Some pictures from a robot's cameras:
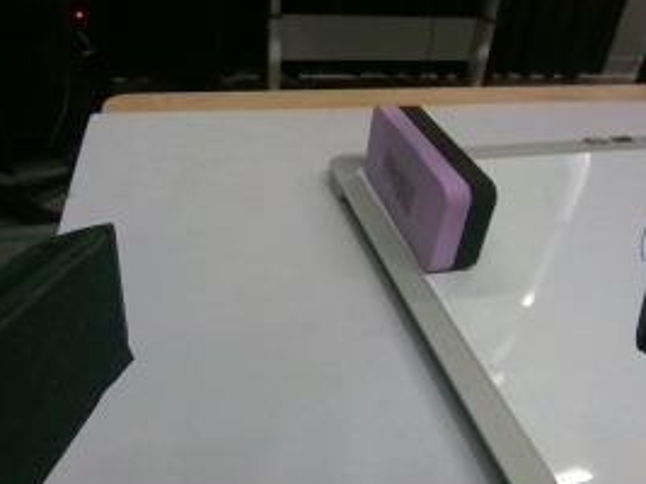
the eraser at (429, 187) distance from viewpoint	10.2 inches
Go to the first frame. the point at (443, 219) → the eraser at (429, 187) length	0.8 inches
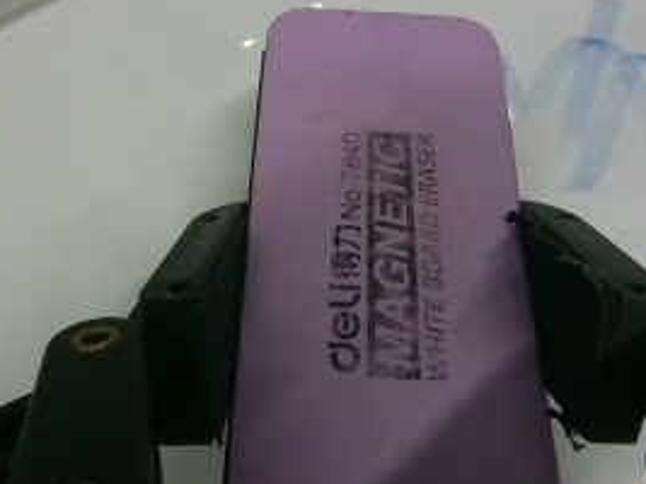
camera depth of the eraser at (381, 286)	3.3 inches
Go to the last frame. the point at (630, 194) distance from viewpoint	5.0 inches
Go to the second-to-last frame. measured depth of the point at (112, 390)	8.2 inches
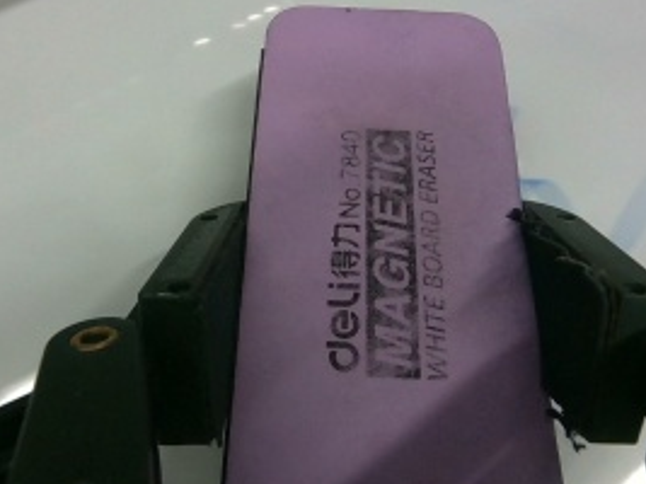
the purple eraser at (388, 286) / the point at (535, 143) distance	3.0 inches
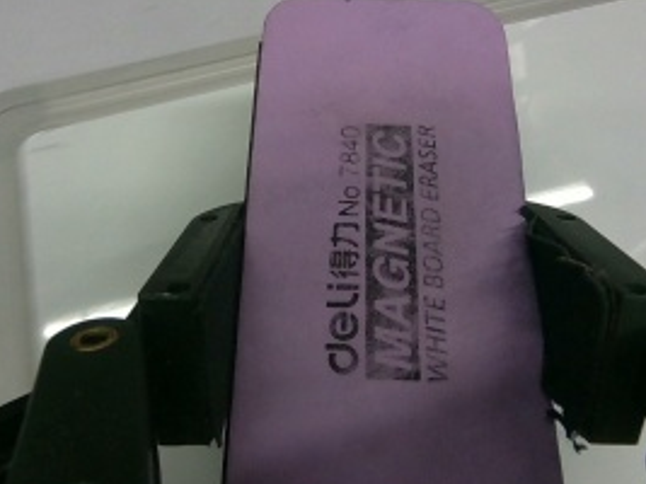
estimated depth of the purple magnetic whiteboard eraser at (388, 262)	3.3 inches
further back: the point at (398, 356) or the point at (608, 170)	the point at (608, 170)
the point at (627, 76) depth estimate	6.6 inches
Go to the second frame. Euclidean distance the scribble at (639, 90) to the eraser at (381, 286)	4.2 inches
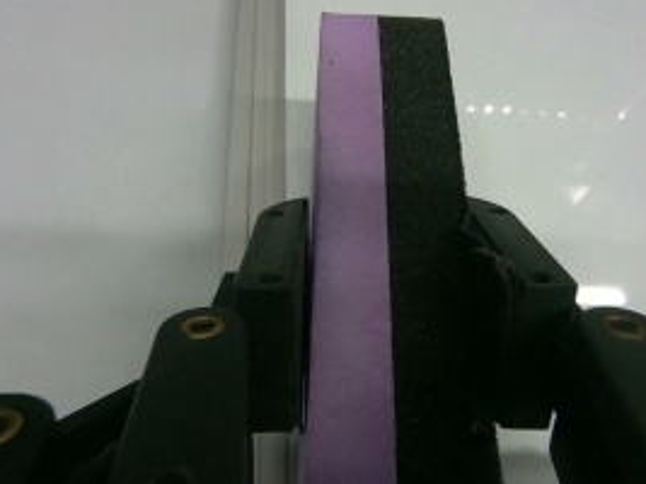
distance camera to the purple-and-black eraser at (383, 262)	3.1 inches
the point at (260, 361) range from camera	3.0 inches
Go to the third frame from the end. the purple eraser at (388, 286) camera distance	3.3 inches
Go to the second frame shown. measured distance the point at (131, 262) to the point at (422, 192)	3.0 inches
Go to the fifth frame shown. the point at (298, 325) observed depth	3.0 inches
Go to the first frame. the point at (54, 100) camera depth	54.8 inches
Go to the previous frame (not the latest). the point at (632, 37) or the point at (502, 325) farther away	the point at (632, 37)
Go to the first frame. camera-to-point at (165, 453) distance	7.5 inches
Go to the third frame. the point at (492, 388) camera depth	3.1 inches
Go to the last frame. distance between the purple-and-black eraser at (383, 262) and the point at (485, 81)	5.1 inches
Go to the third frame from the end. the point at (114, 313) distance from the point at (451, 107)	3.3 inches
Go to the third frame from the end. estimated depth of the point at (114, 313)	4.6 inches
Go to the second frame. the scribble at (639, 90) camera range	5.4 inches
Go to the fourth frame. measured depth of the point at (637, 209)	5.9 inches
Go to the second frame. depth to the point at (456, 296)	3.3 inches
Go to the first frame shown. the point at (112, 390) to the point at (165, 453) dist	1.5 inches
